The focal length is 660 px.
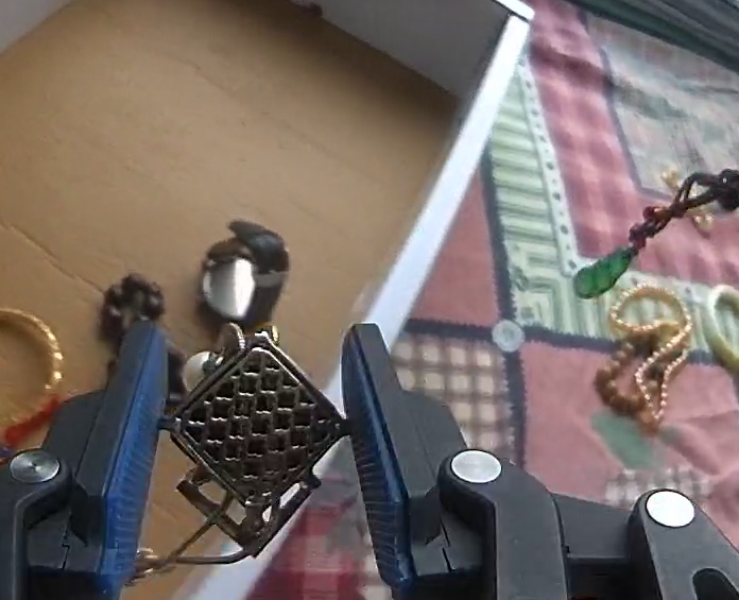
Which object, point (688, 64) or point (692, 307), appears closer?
point (692, 307)

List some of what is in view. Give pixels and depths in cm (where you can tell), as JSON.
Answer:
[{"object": "dark metal lattice pendant", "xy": [258, 421], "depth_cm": 12.0}, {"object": "dark bead bracelet", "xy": [134, 302]}, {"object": "gold bangle", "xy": [1, 365]}, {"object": "green pendant", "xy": [603, 277]}]

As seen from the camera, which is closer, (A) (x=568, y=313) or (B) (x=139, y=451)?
(B) (x=139, y=451)

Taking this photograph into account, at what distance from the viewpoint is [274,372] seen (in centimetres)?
12.4

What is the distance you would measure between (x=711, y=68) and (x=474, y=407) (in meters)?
0.61

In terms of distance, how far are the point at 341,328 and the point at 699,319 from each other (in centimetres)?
33.3

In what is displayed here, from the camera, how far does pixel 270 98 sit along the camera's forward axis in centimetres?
44.9

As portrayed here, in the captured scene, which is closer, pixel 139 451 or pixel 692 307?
pixel 139 451

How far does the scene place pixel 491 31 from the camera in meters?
0.46

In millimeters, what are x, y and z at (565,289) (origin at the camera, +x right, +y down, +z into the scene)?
(146, -4, 476)

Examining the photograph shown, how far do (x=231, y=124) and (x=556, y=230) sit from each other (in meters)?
0.26

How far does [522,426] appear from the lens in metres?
0.41

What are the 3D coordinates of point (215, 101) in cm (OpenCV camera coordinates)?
(-10.6, -13.7, 42.9)

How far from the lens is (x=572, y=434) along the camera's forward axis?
1.379 feet

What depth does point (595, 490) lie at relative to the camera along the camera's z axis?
0.41m

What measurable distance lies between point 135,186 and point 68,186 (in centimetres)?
4.2

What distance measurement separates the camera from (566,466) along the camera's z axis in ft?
1.34

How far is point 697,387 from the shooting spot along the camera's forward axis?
19.05 inches
